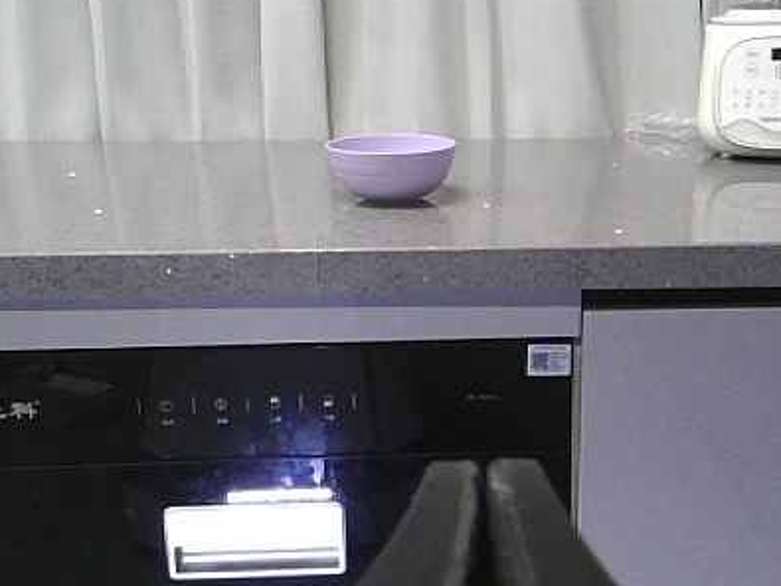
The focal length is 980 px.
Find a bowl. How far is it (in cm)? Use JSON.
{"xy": [392, 169], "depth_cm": 95.3}
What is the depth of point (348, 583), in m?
0.942
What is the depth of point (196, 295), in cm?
84.2
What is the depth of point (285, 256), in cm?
82.4
